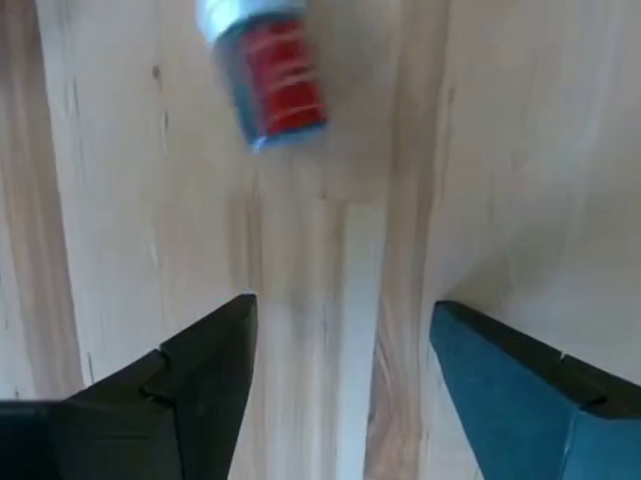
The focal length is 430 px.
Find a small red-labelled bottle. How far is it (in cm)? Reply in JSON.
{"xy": [254, 32], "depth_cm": 7.9}
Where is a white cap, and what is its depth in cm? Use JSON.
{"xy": [219, 22], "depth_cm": 8.1}
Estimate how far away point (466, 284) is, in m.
0.099
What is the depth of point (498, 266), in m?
0.096
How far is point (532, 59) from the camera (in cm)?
8.5
